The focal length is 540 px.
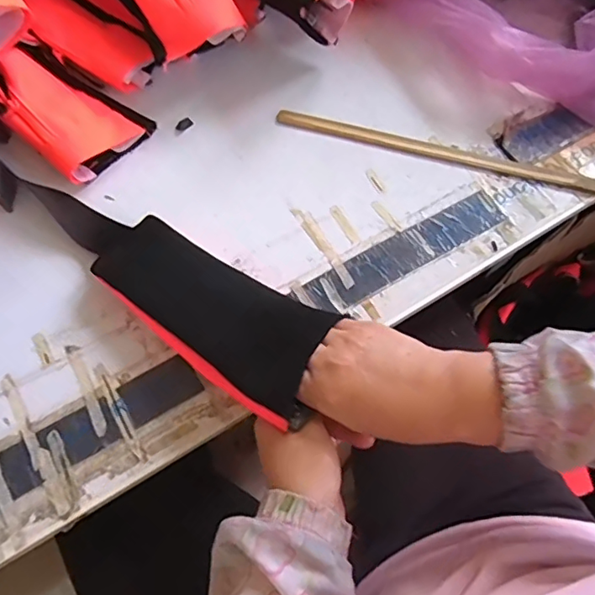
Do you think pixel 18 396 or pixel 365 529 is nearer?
pixel 18 396

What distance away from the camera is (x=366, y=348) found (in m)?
0.374

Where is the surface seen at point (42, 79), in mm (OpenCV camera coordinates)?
(-251, -215, 514)

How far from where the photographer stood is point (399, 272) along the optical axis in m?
0.498

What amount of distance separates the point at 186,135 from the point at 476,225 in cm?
30.9

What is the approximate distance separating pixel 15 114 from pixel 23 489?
33.3 cm

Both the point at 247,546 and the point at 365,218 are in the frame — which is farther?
the point at 365,218

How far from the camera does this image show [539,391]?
0.329 metres

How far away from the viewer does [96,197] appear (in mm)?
520

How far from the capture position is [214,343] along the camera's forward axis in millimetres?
430

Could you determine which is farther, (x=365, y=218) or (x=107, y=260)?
(x=365, y=218)

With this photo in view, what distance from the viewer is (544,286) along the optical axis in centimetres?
88.6

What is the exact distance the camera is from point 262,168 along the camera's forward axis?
0.539m

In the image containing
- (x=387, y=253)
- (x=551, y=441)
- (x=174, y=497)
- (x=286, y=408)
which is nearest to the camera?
(x=551, y=441)

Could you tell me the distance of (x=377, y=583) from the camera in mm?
395

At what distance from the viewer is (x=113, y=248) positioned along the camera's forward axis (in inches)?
18.83

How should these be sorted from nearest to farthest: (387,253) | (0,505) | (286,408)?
(286,408)
(0,505)
(387,253)

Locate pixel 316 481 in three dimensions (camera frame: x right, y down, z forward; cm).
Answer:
(1.3, 12.1, 36.9)

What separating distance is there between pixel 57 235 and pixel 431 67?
433 millimetres

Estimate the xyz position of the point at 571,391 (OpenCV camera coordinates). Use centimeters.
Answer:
(16.3, 5.5, 32.3)

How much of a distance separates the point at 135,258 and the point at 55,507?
20.2 cm

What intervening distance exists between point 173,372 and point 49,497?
0.127 m

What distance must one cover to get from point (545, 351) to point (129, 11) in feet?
1.657
